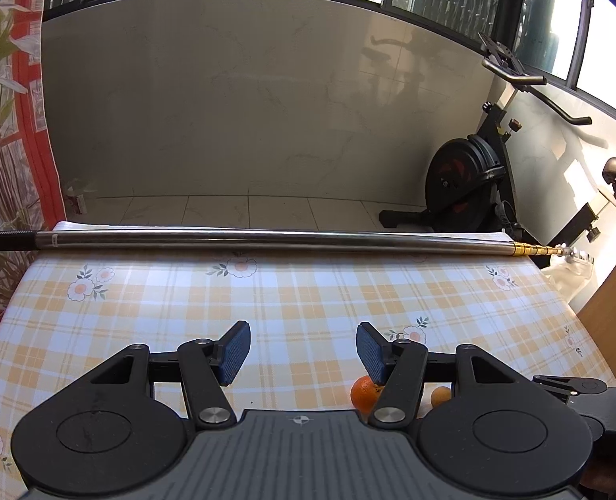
Based on this photo, what's the distance between pixel (502, 182) and pixel (405, 140) in centimeters?

56.8

Give the depth of pixel (213, 211) relative to the camera. Measure in centimeters.

129.6

How big is the depth gap between pixel (405, 140) and pixel (182, 317) in centimeters?

108.7

Give the depth of pixel (327, 247) relative to the camera. Measure in centimeters.

41.1

Is pixel (502, 182) nearer to the camera than pixel (244, 231), or the other way round?

pixel (244, 231)

